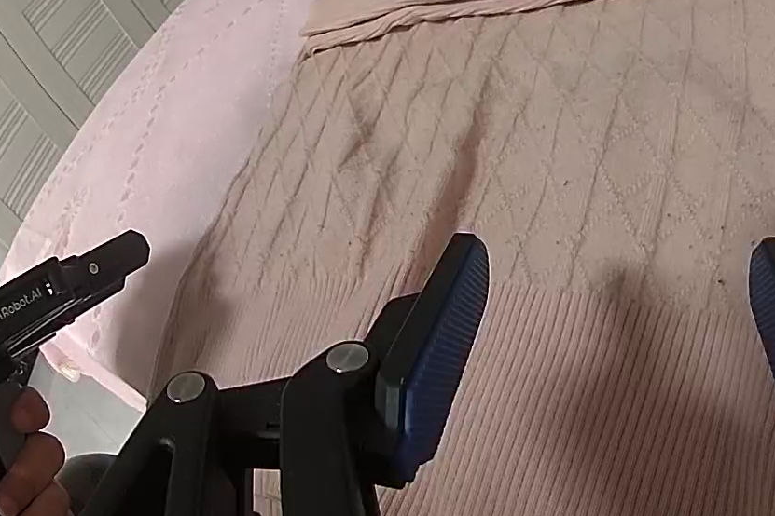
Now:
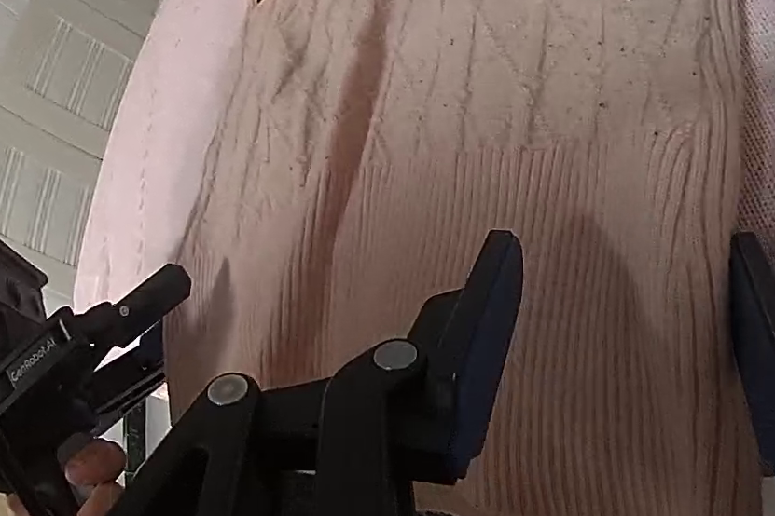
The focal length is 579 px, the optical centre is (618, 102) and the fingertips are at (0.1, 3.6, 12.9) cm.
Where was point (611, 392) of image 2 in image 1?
out of view
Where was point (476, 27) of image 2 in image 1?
[596, 179]
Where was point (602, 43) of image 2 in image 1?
[724, 229]
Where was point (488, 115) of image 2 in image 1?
[600, 263]
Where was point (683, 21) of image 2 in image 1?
out of view
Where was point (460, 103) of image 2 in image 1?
[573, 245]
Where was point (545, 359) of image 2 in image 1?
[626, 488]
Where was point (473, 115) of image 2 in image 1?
[585, 259]
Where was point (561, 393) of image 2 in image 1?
out of view
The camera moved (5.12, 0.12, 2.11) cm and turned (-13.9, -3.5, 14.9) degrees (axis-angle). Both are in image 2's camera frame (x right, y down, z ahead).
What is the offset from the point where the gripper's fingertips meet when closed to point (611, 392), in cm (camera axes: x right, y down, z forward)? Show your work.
In image 1: out of view, so can't triangulate
Depth by eye ≈ 11.3 cm
Right of the camera ≈ -0.2 cm
Down from the camera ≈ 6.2 cm
From the fingertips = (right, down, depth) − fingertips = (-0.2, 6.2, 11.3) − (0.1, 3.6, 12.9) = (-0.3, 2.6, -1.6) cm
Between the fingers? no
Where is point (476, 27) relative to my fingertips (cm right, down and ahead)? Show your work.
In image 1: (596, 179)
Lens distortion: small
Without the rotation = (596, 179) rotated by (13.9, 3.5, -14.9) degrees = (633, 38)
Disparity in x = 633 − 476 = 157 px
Pixels from centre = 633 − 618 = 15 px
Depth = (focal length × move right − pixels from centre × move ahead) / disparity = (579 × 5.12 − 15 × 2.11) / 157 = (2964.48 − 31.65) / 157 = 2932.83 / 157 = 18.7 cm
Right of the camera = (x − centre x) × depth / focal length = (476 − 618) × 18.7 / 579 = -4.6 cm
Down from the camera = (y − centre y) × depth / focal length = (27 − 102) × 18.7 / 579 = -2.4 cm
From the fingertips = (right, down, depth) − fingertips = (-4.6, -2.4, 18.7) − (0.1, 3.6, 12.9) = (-4.7, -6.0, 5.8) cm
Between the fingers? no
